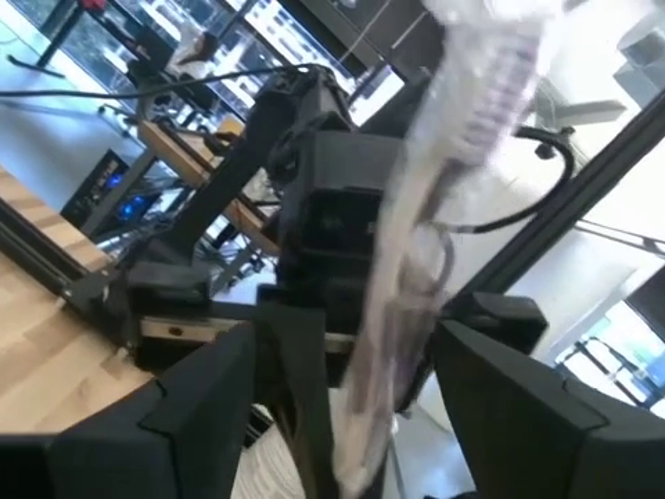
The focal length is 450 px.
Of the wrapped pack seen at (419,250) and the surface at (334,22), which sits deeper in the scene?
The surface at (334,22)

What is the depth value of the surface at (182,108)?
3.66 meters

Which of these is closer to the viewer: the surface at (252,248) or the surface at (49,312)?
The surface at (49,312)

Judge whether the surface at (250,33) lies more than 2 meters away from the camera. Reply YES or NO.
YES

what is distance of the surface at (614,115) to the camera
3.58 meters

